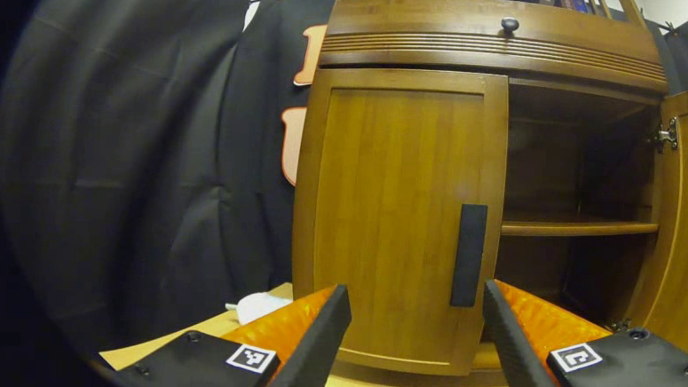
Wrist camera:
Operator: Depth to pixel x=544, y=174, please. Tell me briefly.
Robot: The camera sees pixel x=544, y=174 at a depth of 0.562 m.
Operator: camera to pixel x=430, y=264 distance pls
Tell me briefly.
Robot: From the lens, pixel x=430, y=264 is about 0.355 m away.
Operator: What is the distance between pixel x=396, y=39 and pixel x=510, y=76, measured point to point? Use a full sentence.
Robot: The vector from pixel x=396, y=39 to pixel x=510, y=76 has a length of 0.178 m.
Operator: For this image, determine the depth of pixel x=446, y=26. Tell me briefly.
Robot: The photo places pixel x=446, y=26 at a depth of 0.327 m.
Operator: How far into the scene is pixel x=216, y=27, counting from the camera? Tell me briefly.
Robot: Pixel x=216, y=27 is at a depth of 0.871 m.
